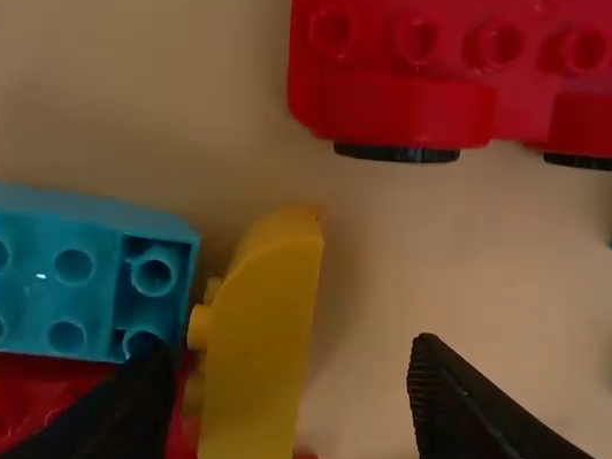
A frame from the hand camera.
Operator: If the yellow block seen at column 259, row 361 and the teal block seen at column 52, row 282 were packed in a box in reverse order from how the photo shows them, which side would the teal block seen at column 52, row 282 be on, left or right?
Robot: right
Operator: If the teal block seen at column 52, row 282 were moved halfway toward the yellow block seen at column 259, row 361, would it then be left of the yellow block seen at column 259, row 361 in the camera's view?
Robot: yes
